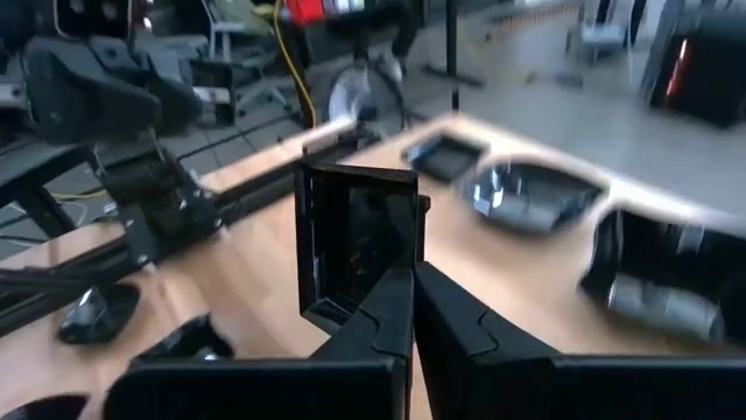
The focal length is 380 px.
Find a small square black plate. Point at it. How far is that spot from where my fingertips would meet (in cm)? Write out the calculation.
Where the fingertips would meet: at (416, 274), depth ≈ 10.9 cm
Small square black plate: at (441, 158), depth ≈ 36.2 cm
Forward = object depth - fingertip depth = 36.2 - 10.9 = 25.3 cm
Right of the fingertips ≈ 4.8 cm
Down from the fingertips ≈ -6.8 cm
Distance = √(forward² + right² + down²) = √(25.3² + 4.8² + (-6.8)²) = 26.6 cm
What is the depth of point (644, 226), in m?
0.235
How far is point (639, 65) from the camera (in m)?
2.884
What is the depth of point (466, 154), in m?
0.361
